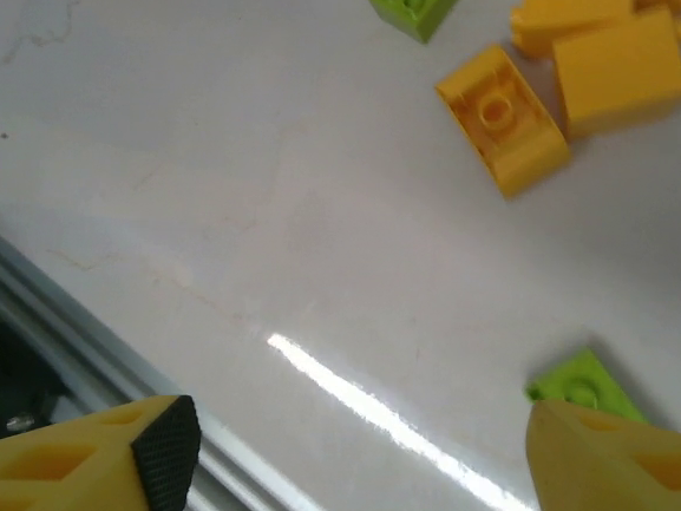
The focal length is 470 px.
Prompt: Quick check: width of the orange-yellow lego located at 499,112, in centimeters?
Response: 3.1

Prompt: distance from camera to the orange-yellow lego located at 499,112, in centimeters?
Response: 19.3

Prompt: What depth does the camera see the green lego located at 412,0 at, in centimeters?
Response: 20.9

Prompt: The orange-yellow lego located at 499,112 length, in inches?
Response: 2.3

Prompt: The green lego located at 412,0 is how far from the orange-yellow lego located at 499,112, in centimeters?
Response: 6.8

